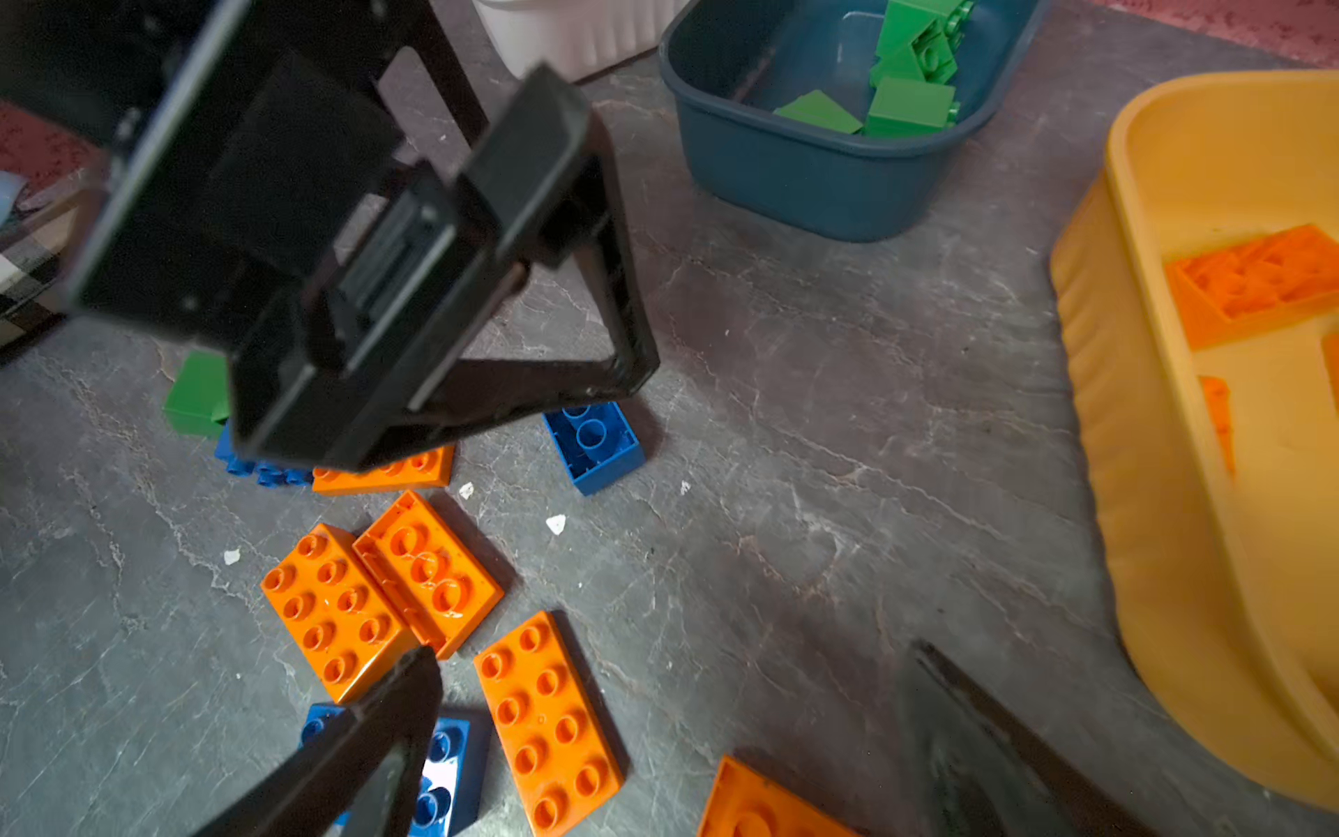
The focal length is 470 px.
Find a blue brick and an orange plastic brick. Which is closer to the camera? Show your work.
Blue brick: at (597, 443), depth ≈ 21.2 cm
Orange plastic brick: at (565, 768), depth ≈ 16.3 cm
Comparison: 16.3 < 21.2
Closer to the camera: orange plastic brick
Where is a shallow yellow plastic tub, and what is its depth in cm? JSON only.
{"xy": [1206, 649], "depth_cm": 12.7}
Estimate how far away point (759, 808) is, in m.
0.15
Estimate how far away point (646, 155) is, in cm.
30.8
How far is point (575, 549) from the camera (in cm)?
20.6
